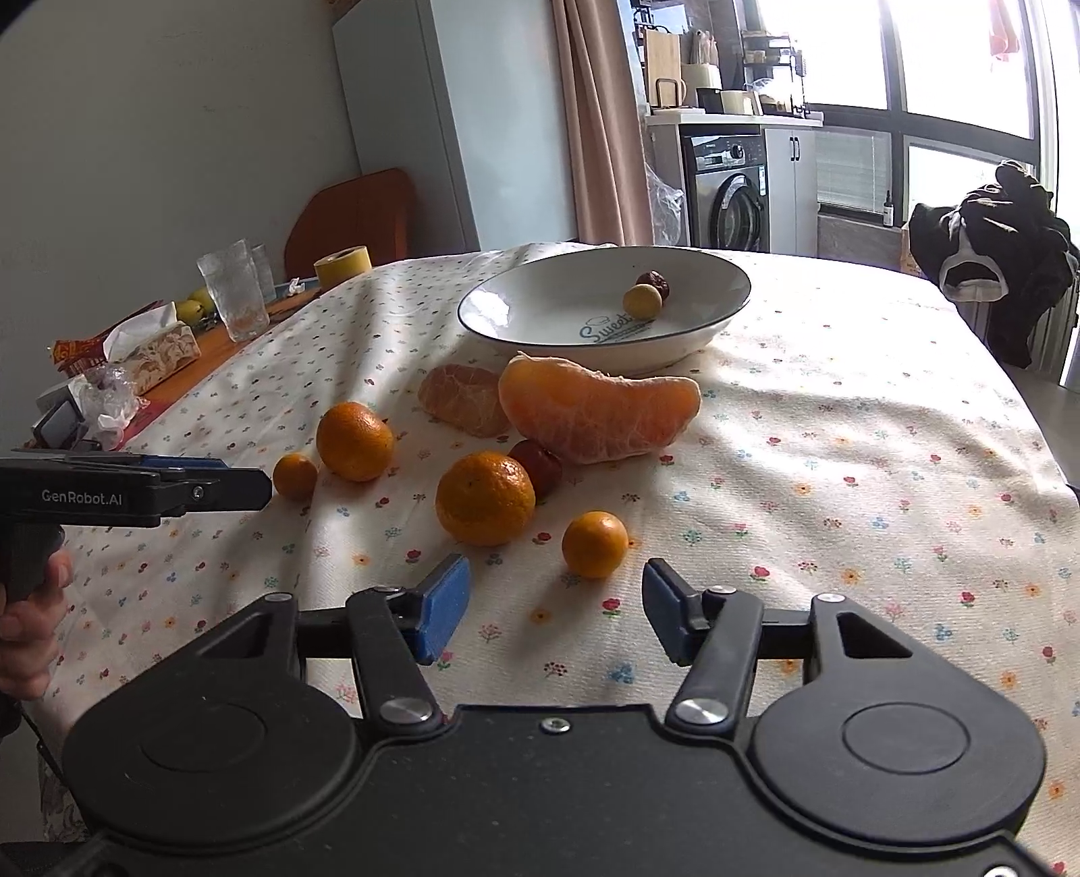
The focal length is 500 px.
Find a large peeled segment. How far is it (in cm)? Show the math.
Position in the image: (586, 415)
Edges: (500, 400), (684, 429)
Size in the image = √((684 - 500)² + (429 - 400)²) = 186 px
Actual size ≈ 8.7 cm
Depth = focal length × actual size / size in the image = 500 × 8.7 / 186 = 23.4 cm
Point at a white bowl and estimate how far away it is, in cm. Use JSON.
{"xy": [560, 305], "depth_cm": 40.0}
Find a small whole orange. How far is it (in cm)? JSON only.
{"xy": [354, 442], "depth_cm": 23.8}
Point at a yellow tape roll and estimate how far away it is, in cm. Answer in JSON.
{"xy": [350, 263], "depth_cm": 61.9}
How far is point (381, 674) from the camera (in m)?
0.064
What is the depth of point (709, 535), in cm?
19.3
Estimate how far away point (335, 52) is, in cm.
106.4
